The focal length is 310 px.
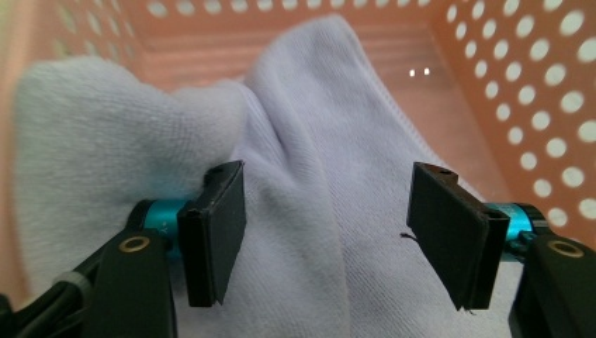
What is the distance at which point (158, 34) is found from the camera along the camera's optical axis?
182 millimetres

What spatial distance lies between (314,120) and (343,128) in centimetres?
1.8

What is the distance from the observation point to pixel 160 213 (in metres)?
0.08

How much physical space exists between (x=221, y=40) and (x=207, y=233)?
0.520ft

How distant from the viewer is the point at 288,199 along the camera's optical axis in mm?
141

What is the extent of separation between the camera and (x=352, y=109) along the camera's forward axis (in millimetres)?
180

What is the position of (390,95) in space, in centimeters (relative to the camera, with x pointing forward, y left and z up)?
(18.2, -5.5, 4.4)

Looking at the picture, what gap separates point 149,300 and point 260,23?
7.07 inches

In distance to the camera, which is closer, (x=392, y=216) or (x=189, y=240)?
(x=189, y=240)

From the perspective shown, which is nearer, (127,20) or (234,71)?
(127,20)

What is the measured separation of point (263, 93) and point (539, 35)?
13.9cm

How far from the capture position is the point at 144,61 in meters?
0.18

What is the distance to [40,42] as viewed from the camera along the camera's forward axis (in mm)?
77

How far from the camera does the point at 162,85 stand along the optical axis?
0.18 meters

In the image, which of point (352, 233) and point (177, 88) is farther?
point (177, 88)

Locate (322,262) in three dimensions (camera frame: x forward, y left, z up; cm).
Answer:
(12.8, -1.0, -3.9)

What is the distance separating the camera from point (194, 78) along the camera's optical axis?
0.18 meters
